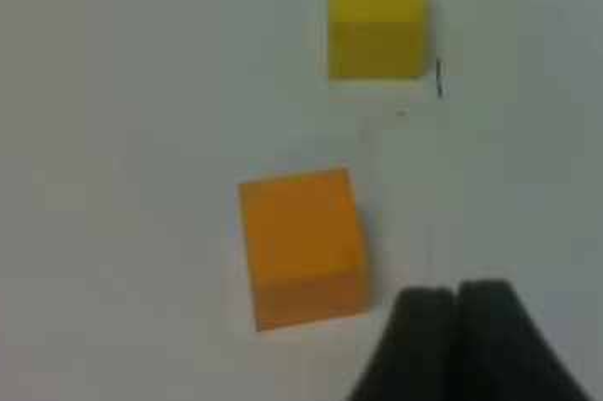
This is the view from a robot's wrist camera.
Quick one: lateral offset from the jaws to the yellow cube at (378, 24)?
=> Left: 0.008 m.
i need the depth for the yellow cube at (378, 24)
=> 0.422 m.
